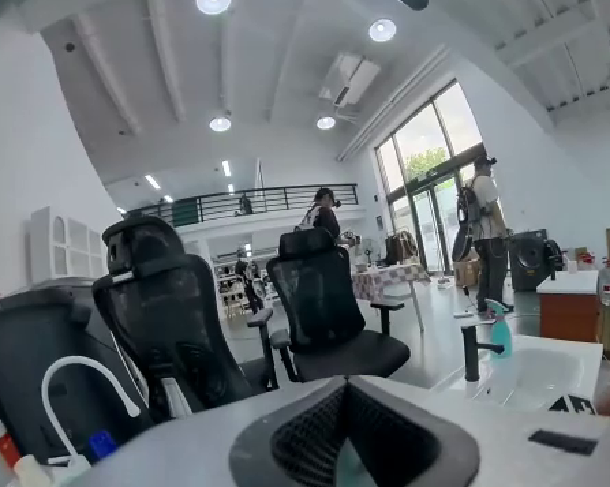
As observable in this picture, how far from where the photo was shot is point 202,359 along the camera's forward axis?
612 millimetres

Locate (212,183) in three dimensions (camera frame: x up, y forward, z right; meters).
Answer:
(2.192, 7.345, -3.341)

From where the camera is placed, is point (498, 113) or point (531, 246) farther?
point (498, 113)

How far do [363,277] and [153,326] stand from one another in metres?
1.717

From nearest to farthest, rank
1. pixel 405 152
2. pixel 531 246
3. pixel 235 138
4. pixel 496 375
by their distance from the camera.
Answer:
pixel 496 375 < pixel 531 246 < pixel 405 152 < pixel 235 138

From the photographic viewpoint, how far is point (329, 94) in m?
4.852

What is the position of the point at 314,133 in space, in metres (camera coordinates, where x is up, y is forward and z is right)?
(3.985, 7.189, 0.247)

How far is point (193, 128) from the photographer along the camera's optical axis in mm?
6196

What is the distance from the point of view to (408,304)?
297.1cm

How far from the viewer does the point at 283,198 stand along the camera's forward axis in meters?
6.815

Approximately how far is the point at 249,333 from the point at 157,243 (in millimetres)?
3352

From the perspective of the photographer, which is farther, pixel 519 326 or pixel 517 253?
pixel 517 253

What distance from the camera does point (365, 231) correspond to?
6.980 metres

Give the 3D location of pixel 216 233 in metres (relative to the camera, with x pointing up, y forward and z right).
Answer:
(0.317, 6.004, -2.586)

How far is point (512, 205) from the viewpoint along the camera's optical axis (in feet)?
8.472

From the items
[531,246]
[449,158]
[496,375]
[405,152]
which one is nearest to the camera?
[496,375]

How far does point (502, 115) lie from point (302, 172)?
5.729m

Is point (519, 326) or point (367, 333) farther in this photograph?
point (519, 326)

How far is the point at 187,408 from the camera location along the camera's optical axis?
21.37 inches

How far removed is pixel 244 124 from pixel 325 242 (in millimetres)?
6976

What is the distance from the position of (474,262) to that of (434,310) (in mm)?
1589

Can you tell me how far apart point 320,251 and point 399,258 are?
4.732m

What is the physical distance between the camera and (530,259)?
1938mm
